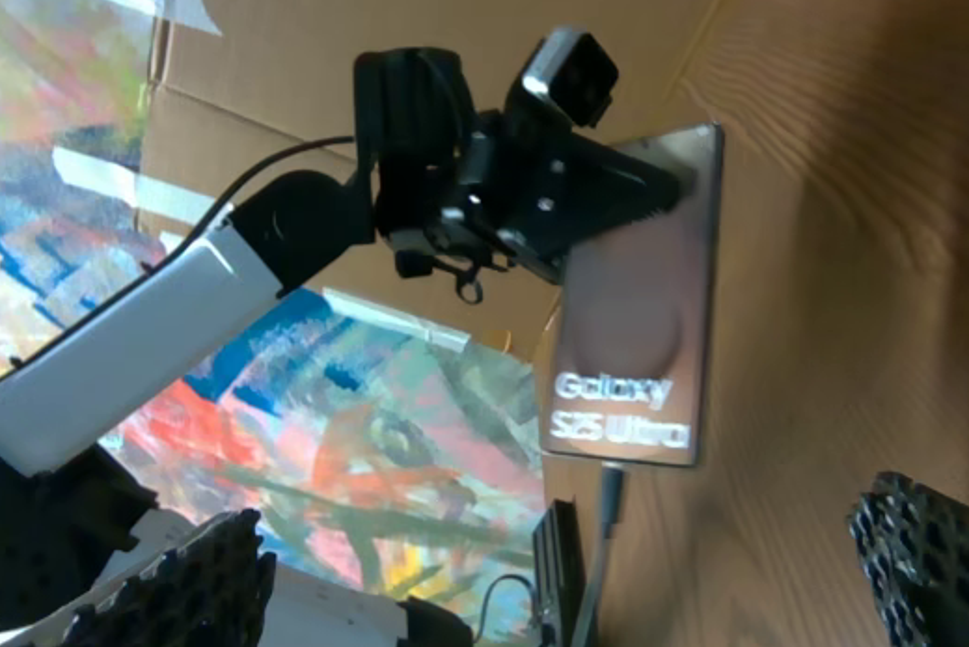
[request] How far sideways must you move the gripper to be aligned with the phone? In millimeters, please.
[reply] right by 44
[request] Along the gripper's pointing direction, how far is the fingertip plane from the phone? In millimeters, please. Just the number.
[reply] 177
